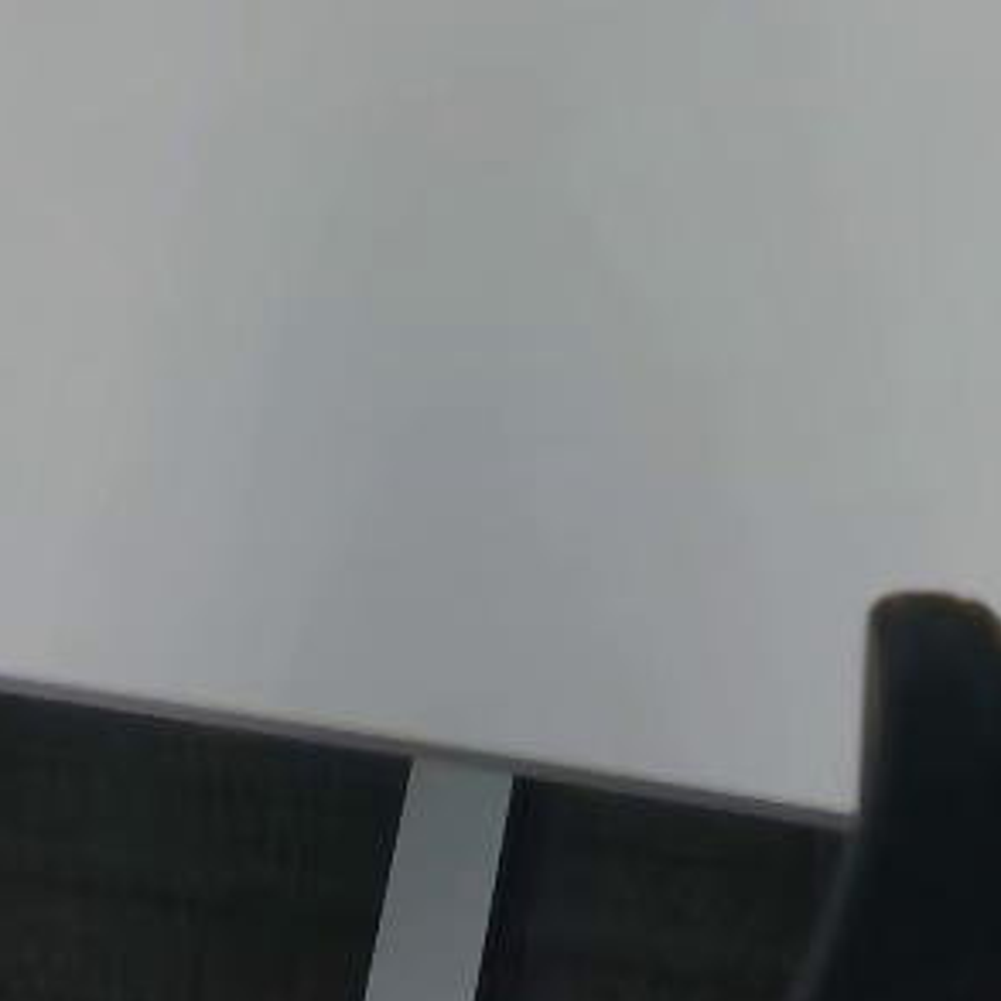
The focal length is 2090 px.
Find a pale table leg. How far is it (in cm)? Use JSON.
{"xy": [421, 995], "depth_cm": 116.2}
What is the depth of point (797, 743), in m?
0.470
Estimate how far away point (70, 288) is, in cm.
51.9
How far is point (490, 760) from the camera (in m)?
0.473
